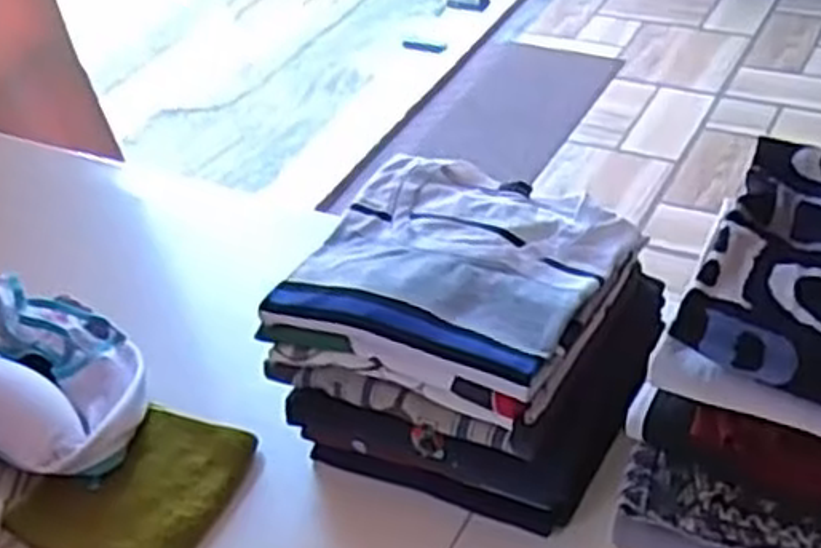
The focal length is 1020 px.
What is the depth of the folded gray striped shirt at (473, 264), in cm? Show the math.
Opposite edges: (261, 311), (639, 233)
Real size: about 27.3 cm
Apparent size = sqrt((639 - 261)^2 + (311 - 233)^2) = 386 px
Depth = focal length * real size / apparent size = 1020 * 27.3 / 386 = 72.1 cm
